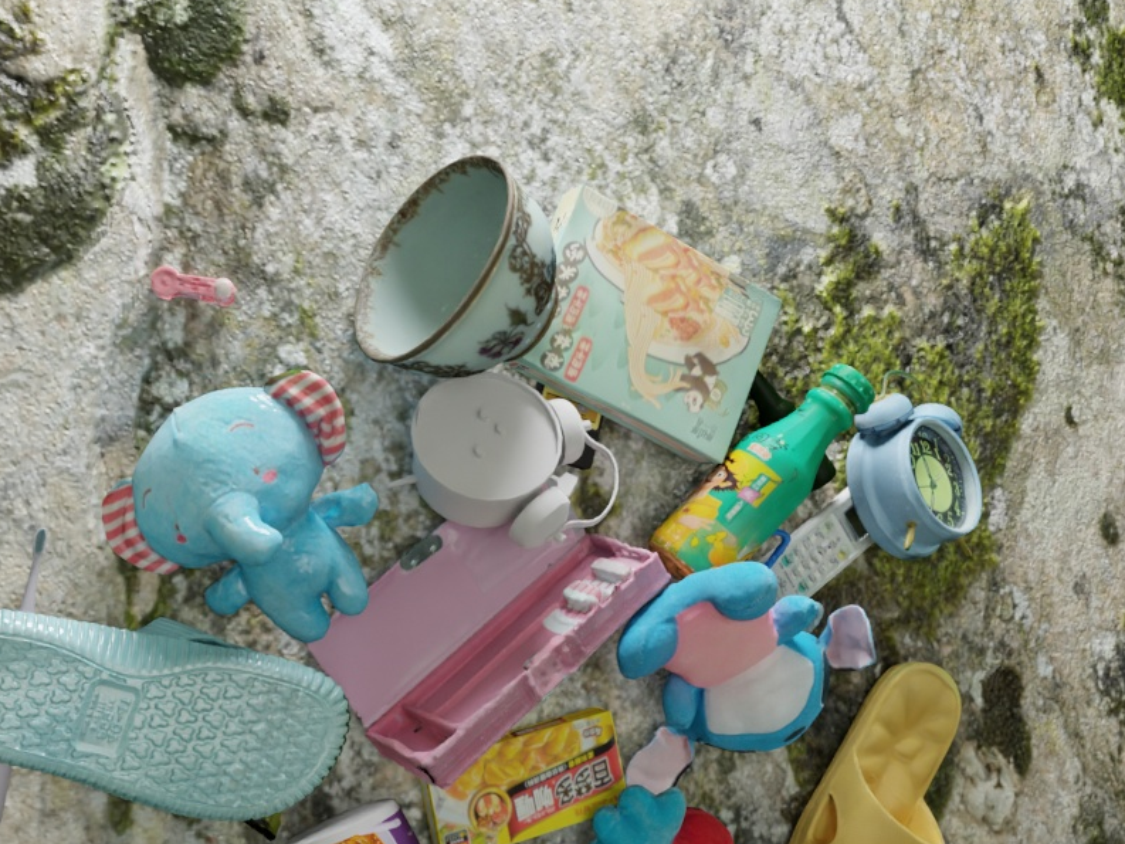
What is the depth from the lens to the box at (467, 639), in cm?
91.2
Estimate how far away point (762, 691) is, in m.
0.92
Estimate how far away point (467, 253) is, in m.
0.86
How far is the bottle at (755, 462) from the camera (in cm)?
101.2
